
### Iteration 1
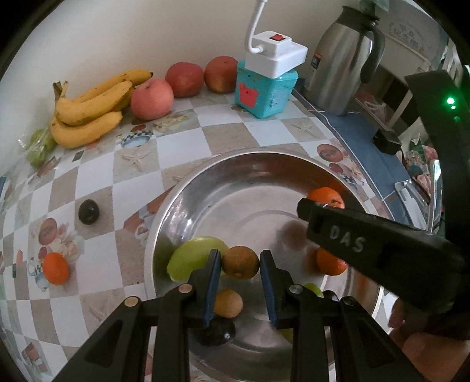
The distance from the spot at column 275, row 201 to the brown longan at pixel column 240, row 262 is 10.5 cm.
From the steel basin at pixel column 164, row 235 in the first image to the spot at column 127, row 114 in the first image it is 26.1 cm.

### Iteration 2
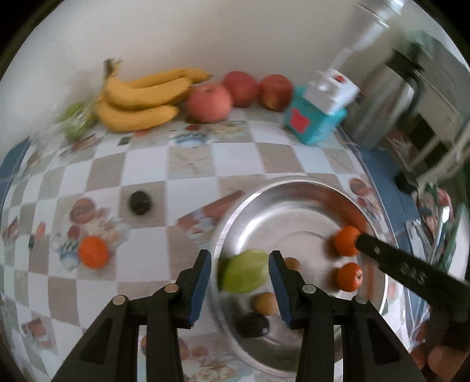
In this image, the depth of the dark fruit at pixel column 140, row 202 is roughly 18.1 cm.
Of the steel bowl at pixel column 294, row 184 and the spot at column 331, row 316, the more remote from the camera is the steel bowl at pixel column 294, row 184.
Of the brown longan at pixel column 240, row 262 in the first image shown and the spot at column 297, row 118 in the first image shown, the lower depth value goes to the brown longan at pixel column 240, row 262 in the first image shown.
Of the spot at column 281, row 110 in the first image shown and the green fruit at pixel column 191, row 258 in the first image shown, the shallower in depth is the green fruit at pixel column 191, row 258 in the first image shown.
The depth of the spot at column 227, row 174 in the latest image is 23.7 cm.
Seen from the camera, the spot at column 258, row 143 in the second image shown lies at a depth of 27.4 cm.
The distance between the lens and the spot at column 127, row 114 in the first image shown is 25.3 cm.
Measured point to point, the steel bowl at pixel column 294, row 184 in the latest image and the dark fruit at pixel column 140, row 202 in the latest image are 18.1 cm apart.
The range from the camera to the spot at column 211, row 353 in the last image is 14.0 cm.
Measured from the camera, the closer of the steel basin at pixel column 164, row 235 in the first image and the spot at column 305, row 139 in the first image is the steel basin at pixel column 164, row 235 in the first image.
